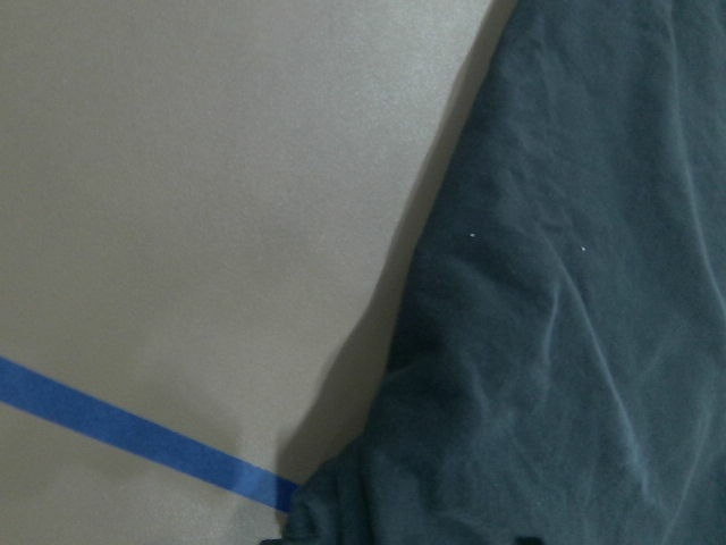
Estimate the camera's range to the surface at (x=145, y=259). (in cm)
It's 14.2 centimetres away.
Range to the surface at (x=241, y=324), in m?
Close to 0.157 metres.
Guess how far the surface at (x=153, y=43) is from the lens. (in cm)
Close to 13.7 centimetres.
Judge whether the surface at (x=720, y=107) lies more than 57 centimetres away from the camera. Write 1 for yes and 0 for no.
0
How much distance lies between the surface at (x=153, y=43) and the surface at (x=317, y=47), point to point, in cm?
Best guess: 4.7 centimetres.
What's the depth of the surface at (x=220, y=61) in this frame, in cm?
14.6 centimetres from the camera.
